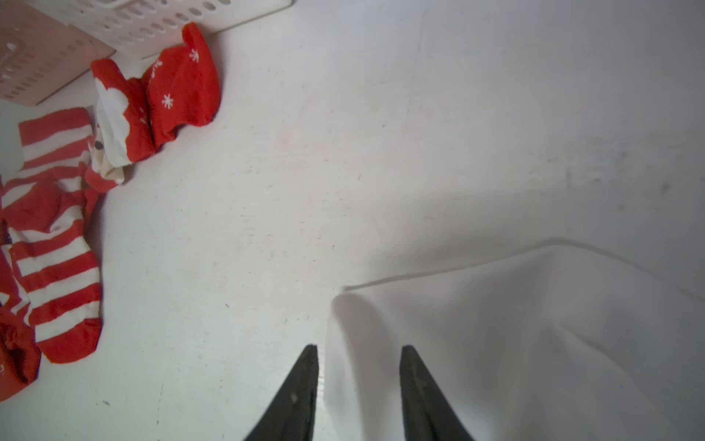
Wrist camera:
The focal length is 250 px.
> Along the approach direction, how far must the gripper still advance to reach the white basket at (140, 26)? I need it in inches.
7.2 inches
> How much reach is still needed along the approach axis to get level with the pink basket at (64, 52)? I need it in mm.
243 millimetres
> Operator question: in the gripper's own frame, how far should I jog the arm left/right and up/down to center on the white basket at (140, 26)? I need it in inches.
7.0 inches to the left, then 5.1 inches up
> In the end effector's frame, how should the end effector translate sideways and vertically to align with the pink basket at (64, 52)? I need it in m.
0.311 metres to the left, then 0.118 metres up
